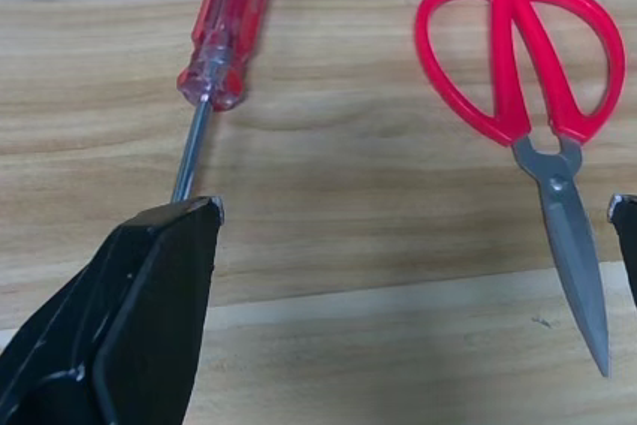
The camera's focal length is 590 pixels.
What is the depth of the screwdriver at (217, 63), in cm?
20.8
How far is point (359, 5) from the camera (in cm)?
25.0
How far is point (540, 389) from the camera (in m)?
0.178
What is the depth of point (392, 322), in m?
0.184
